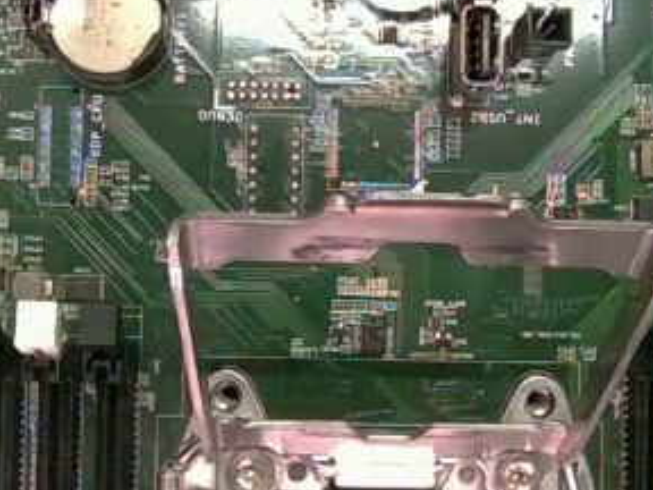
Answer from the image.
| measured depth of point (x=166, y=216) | 0.16 m |
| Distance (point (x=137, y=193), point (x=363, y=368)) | 0.05 m |
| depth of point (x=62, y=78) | 0.16 m |
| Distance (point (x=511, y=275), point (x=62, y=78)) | 0.09 m |
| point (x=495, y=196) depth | 0.16 m |
